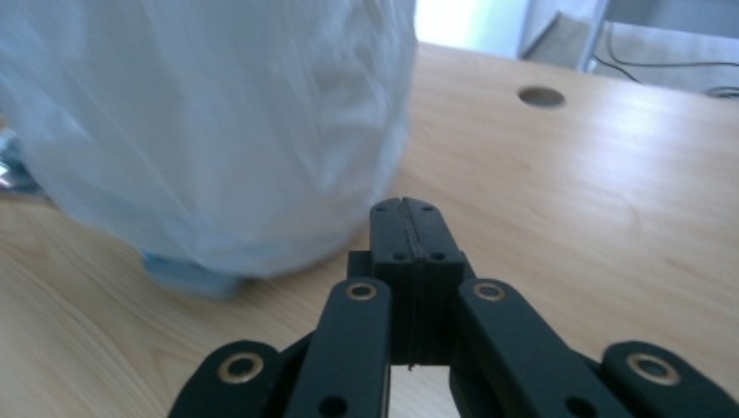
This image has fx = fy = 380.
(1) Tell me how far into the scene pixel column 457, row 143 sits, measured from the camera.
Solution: 36.5 cm or so.
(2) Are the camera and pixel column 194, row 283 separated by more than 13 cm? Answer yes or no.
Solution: yes
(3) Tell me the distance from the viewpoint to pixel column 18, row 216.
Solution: About 31.9 cm.
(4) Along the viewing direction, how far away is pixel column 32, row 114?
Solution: Looks like 16.1 cm.
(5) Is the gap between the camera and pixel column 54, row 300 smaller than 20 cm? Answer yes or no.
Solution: no
